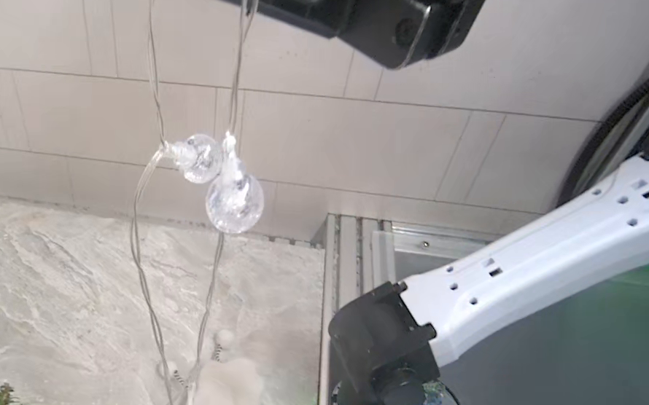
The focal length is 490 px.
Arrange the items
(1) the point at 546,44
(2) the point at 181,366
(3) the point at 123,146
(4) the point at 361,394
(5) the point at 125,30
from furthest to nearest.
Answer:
(3) the point at 123,146, (1) the point at 546,44, (5) the point at 125,30, (2) the point at 181,366, (4) the point at 361,394

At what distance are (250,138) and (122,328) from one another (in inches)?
11.89

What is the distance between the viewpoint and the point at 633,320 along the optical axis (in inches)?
28.01

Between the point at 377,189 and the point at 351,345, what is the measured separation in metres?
0.337

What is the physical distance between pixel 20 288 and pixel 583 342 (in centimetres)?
68.6

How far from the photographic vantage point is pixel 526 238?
445mm

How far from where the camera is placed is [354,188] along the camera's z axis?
0.748 m

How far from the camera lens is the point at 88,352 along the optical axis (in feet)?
1.656

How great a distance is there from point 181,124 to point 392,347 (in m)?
0.423

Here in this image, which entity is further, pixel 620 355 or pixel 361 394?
pixel 620 355

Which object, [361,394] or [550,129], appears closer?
[361,394]

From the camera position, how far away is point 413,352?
1.405 ft

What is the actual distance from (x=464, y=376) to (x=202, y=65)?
0.465m

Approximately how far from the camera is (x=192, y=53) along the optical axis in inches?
24.97

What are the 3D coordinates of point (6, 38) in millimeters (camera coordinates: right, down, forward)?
(-419, -213, 610)

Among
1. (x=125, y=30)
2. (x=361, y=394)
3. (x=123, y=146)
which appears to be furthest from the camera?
(x=123, y=146)

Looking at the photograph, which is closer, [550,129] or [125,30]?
[125,30]

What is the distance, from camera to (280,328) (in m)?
0.595

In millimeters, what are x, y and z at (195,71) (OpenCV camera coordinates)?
(-166, -157, 646)

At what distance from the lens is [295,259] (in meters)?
0.695

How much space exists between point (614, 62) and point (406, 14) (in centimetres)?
56.9

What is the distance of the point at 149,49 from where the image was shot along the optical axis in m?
0.630

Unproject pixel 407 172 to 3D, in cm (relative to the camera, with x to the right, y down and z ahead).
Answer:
(9.9, -3.1, 73.8)
